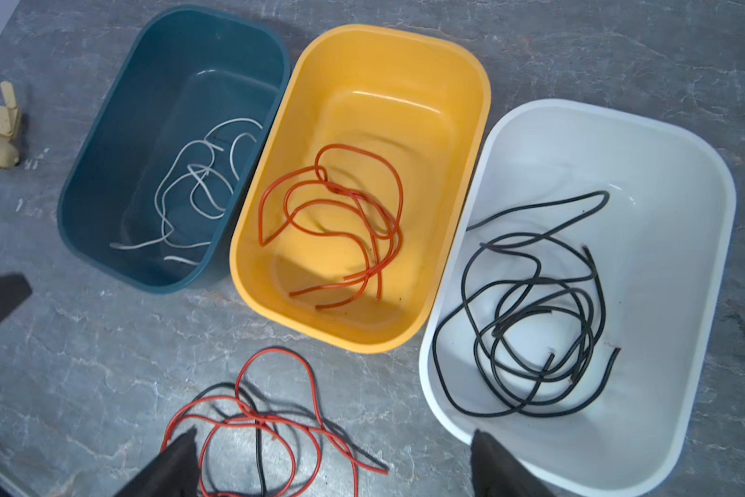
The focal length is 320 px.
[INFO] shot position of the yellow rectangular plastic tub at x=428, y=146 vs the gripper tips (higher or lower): higher
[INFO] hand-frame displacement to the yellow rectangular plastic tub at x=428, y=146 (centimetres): right 9.6, up 5.0 and forward 26.4
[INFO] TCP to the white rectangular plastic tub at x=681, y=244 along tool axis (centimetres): 15.0
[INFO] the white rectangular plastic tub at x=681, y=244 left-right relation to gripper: right
